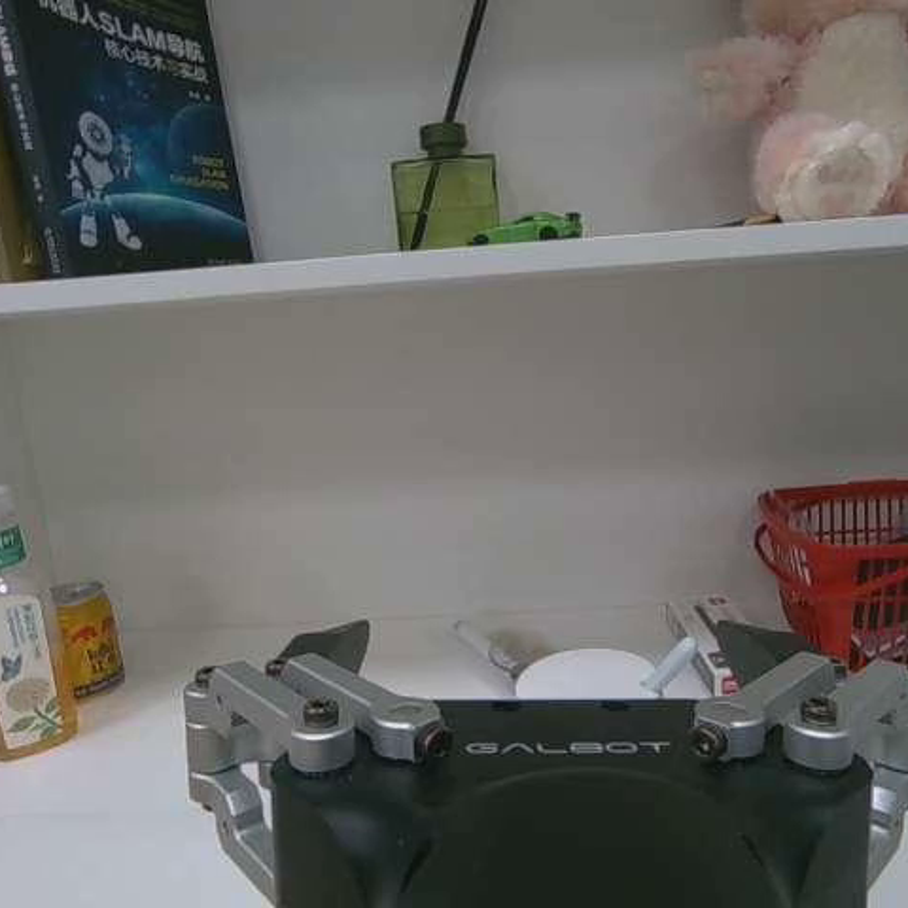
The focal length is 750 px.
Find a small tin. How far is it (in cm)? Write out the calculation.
Pixel: (84, 606)
Edge pixels: (78, 583), (100, 693)
Apparent size = √((100 − 78)² + (693 − 583)²) = 112 px
Physical size ≈ 9.7 cm
Depth = focal length × physical size ÷ apparent size = 750 × 9.7 ÷ 112 = 65.0 cm
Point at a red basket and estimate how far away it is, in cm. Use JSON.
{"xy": [871, 596], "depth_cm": 56.1}
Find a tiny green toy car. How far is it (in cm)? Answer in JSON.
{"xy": [543, 226], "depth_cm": 50.6}
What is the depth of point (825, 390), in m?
0.70
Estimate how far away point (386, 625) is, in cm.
75.3
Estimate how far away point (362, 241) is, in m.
0.67
